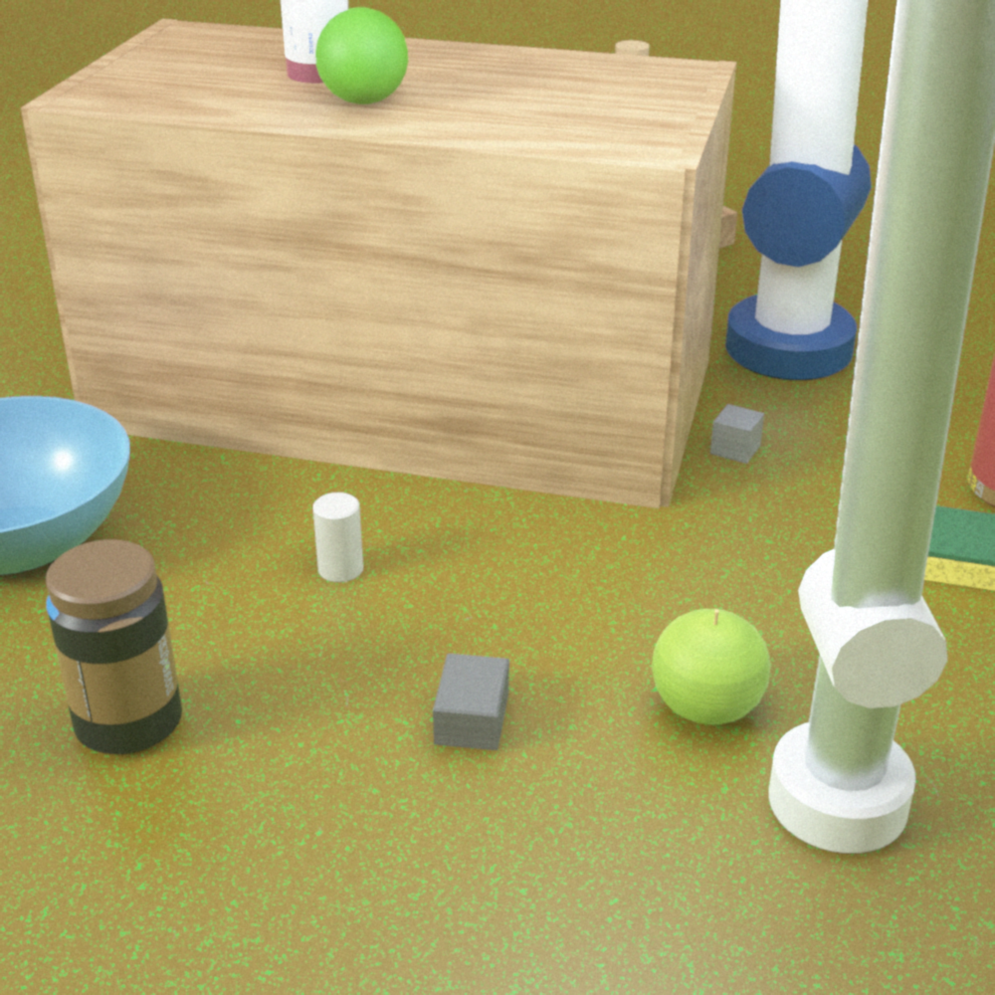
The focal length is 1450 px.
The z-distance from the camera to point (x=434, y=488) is 44.0 inches.
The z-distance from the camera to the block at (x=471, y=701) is 34.2 inches.
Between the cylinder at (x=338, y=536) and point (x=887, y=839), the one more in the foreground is point (x=887, y=839).
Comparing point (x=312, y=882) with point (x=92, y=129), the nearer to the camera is point (x=312, y=882).
